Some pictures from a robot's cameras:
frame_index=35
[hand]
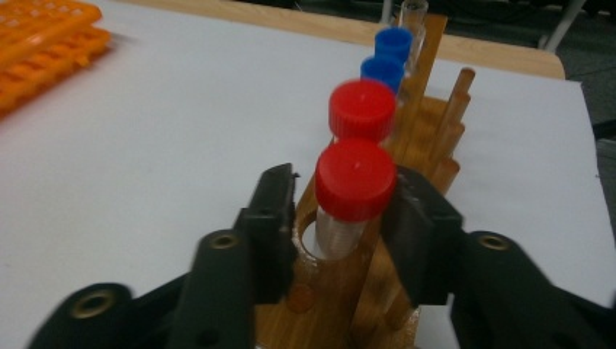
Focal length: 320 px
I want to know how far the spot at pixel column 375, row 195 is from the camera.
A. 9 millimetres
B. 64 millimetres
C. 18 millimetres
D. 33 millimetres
B. 64 millimetres
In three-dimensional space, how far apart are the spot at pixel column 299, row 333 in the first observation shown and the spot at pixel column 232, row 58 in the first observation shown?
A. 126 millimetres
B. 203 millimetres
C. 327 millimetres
C. 327 millimetres
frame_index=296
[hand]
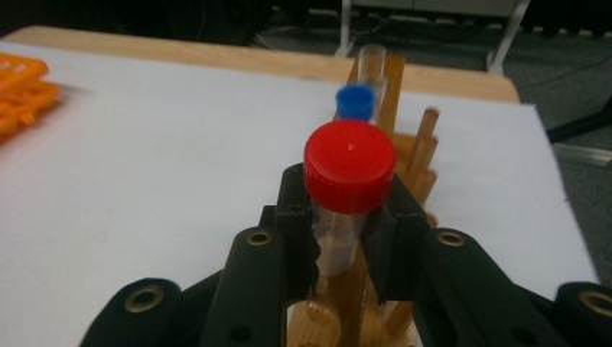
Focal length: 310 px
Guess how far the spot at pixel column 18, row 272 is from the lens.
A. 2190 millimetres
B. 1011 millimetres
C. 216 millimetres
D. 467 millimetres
C. 216 millimetres
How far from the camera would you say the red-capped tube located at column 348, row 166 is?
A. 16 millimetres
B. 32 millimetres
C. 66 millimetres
C. 66 millimetres
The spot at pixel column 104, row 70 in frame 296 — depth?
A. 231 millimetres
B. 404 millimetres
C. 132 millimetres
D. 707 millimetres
B. 404 millimetres
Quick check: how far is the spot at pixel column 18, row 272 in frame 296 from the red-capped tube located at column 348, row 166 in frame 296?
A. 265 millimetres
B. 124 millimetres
A. 265 millimetres
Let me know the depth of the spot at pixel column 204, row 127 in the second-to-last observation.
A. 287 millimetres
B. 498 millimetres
A. 287 millimetres
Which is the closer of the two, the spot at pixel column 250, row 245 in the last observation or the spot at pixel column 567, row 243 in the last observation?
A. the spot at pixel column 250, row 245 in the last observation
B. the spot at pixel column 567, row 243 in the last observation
A. the spot at pixel column 250, row 245 in the last observation
